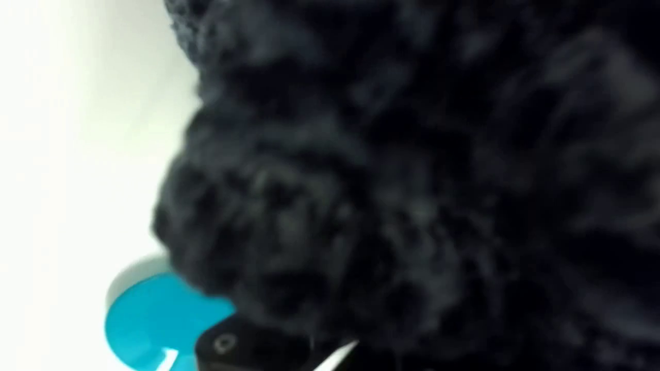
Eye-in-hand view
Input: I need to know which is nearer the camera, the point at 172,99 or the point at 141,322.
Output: point at 172,99
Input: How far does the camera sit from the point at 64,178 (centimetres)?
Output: 17.2
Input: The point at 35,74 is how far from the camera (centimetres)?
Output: 15.0
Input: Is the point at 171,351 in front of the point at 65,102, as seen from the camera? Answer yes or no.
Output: no
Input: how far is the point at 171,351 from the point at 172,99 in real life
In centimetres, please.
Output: 15.6
